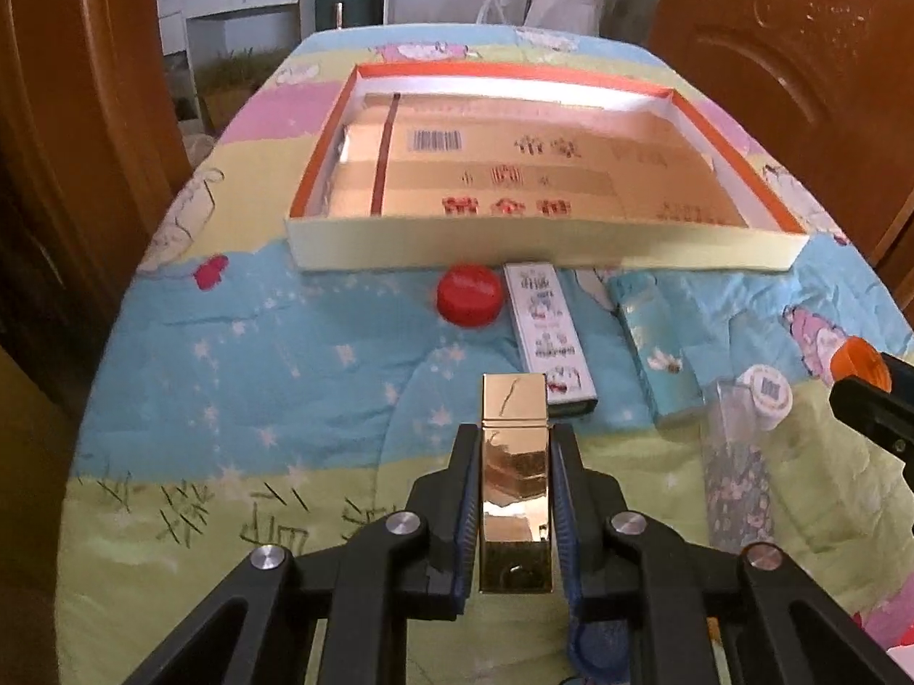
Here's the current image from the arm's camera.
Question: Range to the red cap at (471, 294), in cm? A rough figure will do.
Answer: 20 centimeters.

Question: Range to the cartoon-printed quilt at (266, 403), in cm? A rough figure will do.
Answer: 16 centimeters.

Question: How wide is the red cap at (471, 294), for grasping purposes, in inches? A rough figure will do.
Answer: 1 inch.

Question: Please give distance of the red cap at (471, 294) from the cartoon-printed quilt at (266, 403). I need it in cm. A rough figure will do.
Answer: 10 centimeters.

